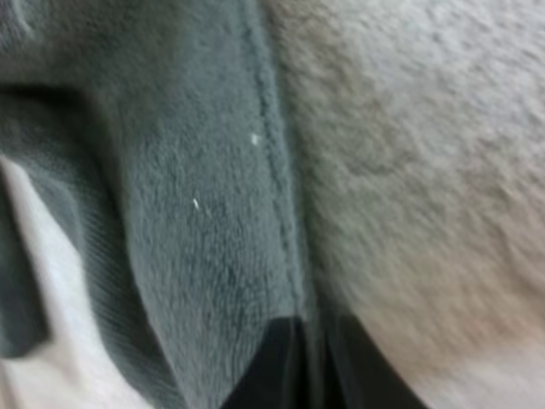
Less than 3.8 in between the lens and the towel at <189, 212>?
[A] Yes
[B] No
[B] No
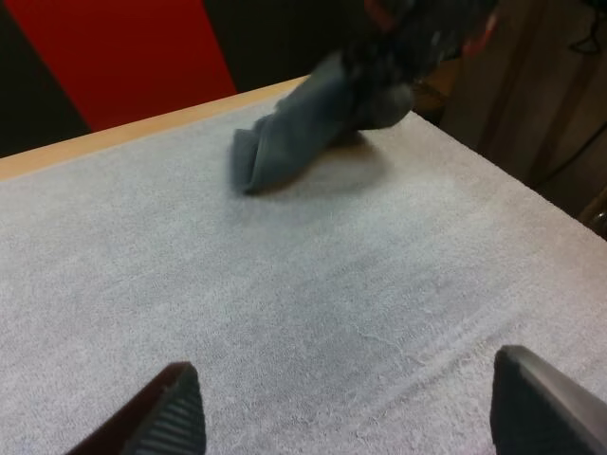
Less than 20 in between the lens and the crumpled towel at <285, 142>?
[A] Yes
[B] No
[B] No
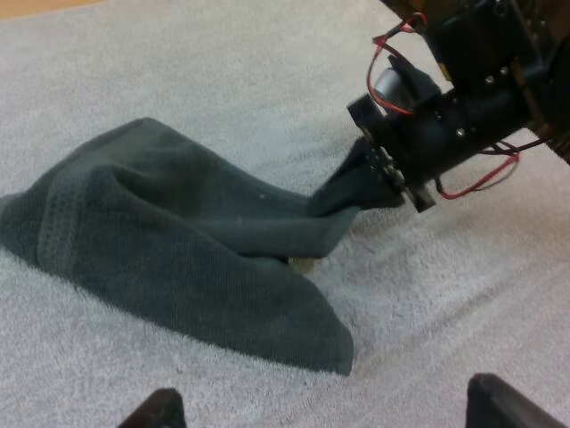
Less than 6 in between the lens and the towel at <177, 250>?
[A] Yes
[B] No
[B] No
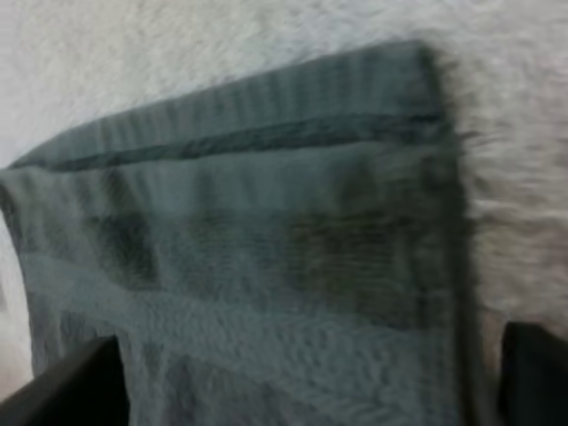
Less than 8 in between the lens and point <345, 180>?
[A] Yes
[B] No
[A] Yes
